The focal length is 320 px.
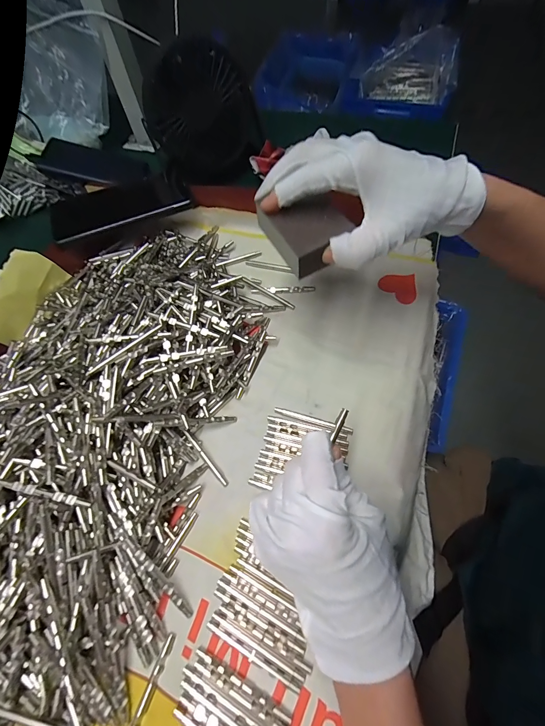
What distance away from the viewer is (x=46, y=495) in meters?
0.226

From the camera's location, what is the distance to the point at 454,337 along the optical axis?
827mm

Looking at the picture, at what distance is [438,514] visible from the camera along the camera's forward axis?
384 mm

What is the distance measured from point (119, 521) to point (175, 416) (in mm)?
84

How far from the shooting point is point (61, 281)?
1.193 feet

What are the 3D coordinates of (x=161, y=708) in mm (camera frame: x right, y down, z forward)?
(-70, 219, 206)

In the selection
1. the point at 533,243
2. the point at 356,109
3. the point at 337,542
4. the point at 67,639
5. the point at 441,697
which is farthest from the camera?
the point at 356,109

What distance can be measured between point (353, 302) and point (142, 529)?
275mm

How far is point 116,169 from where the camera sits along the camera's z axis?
1.526ft

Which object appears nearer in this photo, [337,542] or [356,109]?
[337,542]

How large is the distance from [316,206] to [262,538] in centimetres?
22.8

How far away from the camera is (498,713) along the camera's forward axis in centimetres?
21.2

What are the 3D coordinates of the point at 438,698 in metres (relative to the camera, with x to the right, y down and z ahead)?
(0.146, 0.294, 0.284)

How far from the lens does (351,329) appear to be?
320 mm

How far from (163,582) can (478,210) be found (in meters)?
0.337

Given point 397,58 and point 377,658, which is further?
point 397,58

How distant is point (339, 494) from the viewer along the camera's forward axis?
176mm

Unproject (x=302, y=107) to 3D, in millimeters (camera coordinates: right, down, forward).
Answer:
(96, -823, 1044)

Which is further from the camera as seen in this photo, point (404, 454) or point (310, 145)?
point (404, 454)

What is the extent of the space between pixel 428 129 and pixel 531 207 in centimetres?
34.3

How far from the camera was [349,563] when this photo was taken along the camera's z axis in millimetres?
167

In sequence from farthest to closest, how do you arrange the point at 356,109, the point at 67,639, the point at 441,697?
the point at 356,109
the point at 441,697
the point at 67,639

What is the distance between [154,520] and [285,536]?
112mm
